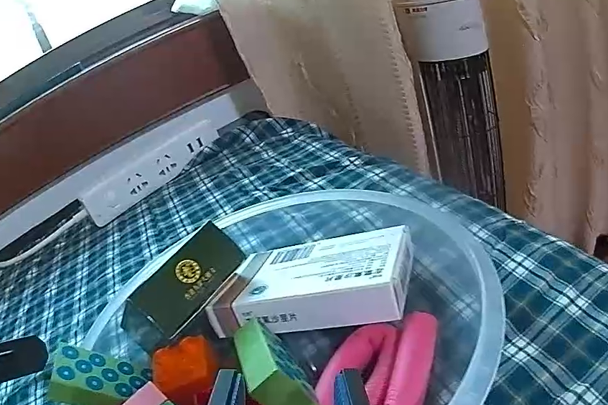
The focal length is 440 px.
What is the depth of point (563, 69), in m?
0.722
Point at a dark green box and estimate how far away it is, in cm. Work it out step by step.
Pixel: (171, 298)
Edge pixels: (161, 267), (202, 309)
Size in pixels = sqrt((202 - 161)^2 + (309 - 267)^2) = 59 px
Real size: about 2.9 cm
Depth = focal length * real size / size in pixels = 440 * 2.9 / 59 = 21.6 cm
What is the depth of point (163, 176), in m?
0.500
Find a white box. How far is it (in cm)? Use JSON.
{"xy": [351, 278], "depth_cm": 20.1}
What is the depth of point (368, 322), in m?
0.198
